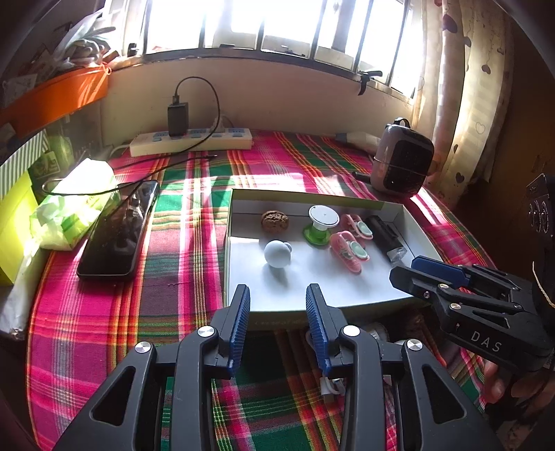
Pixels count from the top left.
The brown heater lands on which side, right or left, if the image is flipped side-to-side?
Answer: left
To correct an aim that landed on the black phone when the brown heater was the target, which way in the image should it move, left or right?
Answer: right
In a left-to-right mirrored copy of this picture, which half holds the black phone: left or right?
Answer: right
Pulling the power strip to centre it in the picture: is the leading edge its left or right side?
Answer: right
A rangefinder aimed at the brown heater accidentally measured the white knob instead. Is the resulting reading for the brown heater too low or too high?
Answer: too low
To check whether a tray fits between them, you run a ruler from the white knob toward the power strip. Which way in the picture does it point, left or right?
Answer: left
